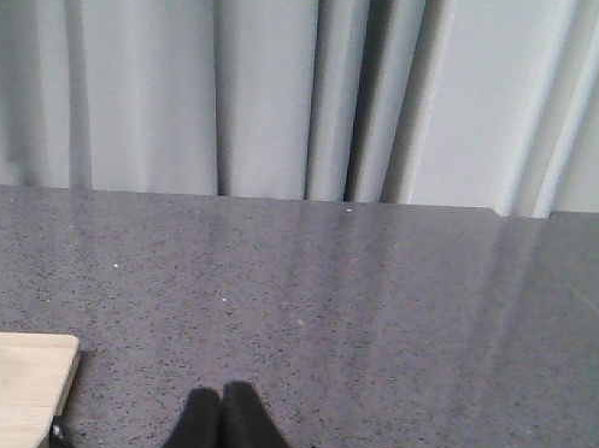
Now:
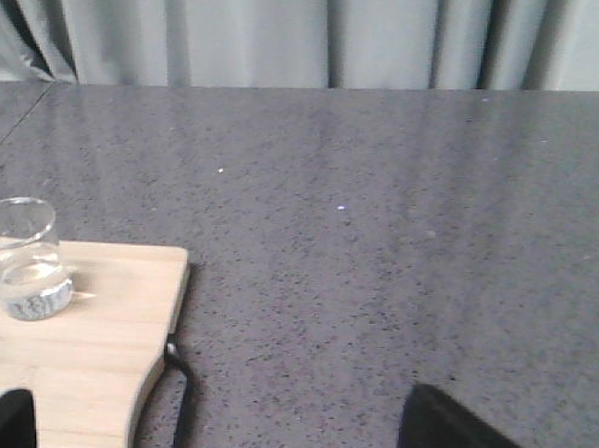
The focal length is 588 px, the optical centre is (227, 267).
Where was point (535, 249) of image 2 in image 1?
[386, 335]
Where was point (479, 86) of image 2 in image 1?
[345, 198]
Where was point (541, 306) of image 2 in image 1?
[389, 383]
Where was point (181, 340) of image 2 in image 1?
[67, 422]
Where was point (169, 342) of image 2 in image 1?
[54, 424]
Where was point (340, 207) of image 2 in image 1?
[223, 299]
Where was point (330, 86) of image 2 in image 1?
[219, 193]
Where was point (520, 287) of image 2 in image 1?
[372, 367]
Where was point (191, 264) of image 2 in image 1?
[81, 351]
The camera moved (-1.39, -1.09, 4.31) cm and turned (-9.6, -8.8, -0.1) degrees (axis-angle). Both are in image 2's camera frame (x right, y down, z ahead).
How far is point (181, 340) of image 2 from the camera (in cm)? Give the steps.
Same point in image 1: (67, 422)
Lens distortion: small
Without the rotation = (67, 422) rotated by (9.6, 8.8, 0.1) degrees = (164, 317)
Parallax in y = 317 − 340 = -23 px
Pixels from centre = 317 − 267 = 50 px
Depth = (focal length × move down − pixels from centre × move ahead) ÷ parallax = (588 × (-1.09) − 50 × 4.31) ÷ (-23) = (-640.92 − 215.5) ÷ (-23) = -856.42 ÷ (-23) = 37.2 cm
